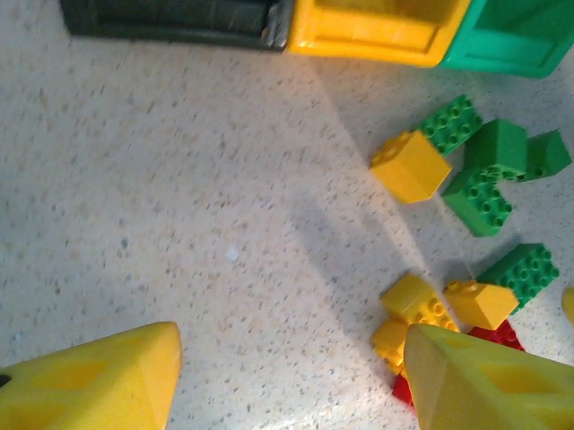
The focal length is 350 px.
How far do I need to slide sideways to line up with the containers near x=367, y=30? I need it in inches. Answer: Right: 1.9 inches.
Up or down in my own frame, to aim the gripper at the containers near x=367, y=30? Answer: Up.
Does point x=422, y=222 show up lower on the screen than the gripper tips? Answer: No.
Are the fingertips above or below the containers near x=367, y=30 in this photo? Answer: Below.
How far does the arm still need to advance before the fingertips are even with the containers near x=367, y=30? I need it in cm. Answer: ~19.0 centimeters.
